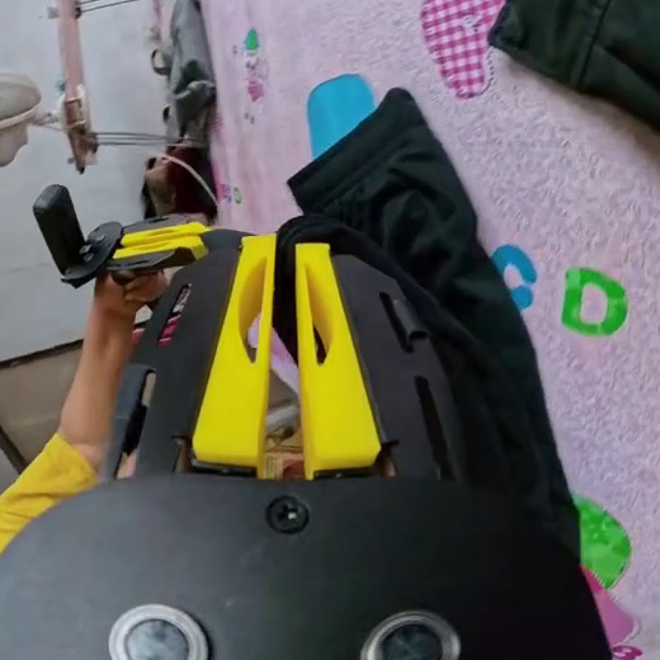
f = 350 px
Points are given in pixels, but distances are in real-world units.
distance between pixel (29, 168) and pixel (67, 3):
0.66 m
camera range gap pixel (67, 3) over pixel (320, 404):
0.34 m
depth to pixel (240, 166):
0.53 m
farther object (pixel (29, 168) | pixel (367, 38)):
Pixel (29, 168)
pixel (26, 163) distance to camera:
0.83 m
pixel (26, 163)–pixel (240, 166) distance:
0.98 m
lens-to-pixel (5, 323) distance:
1.02 m
